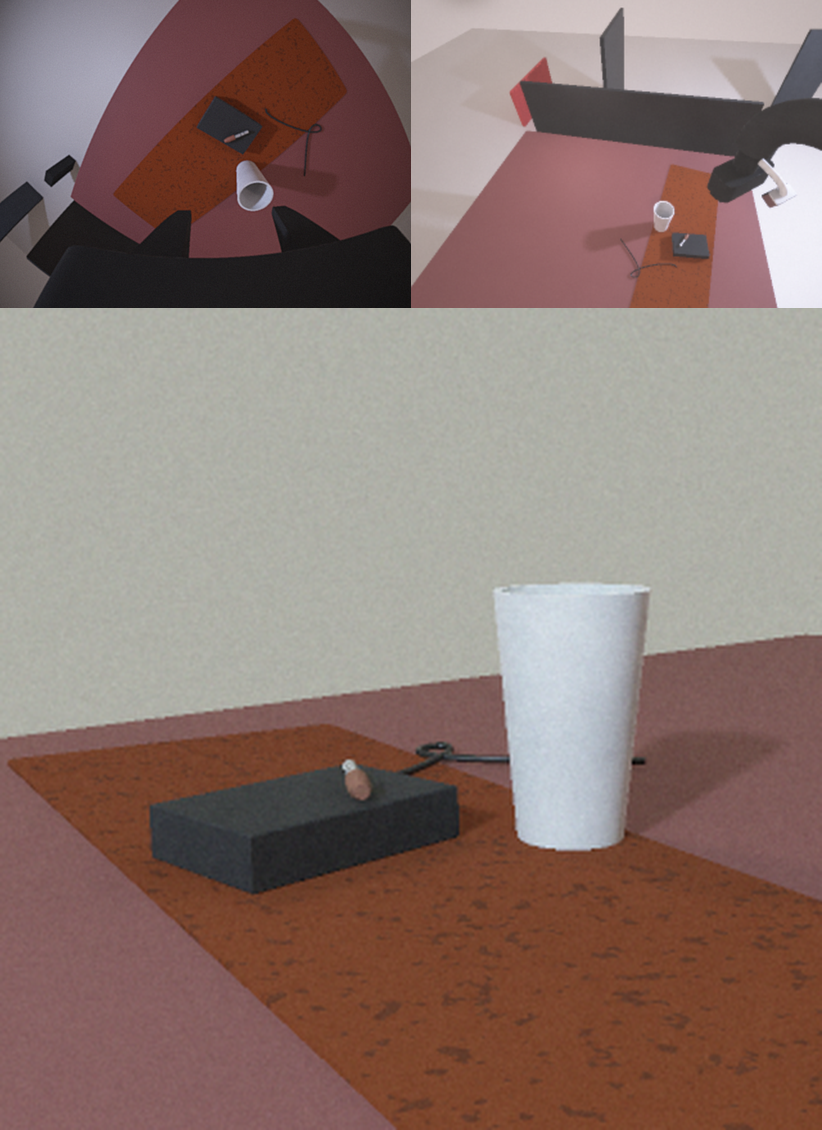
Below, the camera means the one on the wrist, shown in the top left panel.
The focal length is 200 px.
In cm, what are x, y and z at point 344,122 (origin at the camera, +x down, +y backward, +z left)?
(-7.6, -39.6, -34.6)

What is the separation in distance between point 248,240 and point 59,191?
2.077m

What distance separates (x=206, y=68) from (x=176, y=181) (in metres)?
0.268

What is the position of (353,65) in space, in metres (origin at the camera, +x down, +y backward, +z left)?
(-0.213, -0.340, -0.354)

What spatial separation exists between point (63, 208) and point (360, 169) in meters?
2.547

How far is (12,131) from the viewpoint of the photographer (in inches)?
57.26

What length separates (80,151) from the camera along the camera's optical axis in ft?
4.916

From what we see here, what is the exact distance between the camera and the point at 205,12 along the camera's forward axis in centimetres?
32.3

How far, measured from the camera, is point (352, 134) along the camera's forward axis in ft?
1.336

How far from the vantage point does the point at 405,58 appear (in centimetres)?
101.0

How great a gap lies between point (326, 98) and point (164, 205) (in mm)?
481

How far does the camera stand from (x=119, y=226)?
545 millimetres

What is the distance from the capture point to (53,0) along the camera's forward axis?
965mm

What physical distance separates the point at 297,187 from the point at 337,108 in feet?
0.744

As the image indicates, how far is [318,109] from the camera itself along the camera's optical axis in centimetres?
38.7

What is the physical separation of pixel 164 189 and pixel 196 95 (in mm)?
244

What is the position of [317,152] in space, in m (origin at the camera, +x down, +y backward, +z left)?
(-0.002, -0.430, -0.276)

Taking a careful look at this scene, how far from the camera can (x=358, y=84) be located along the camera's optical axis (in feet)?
1.172
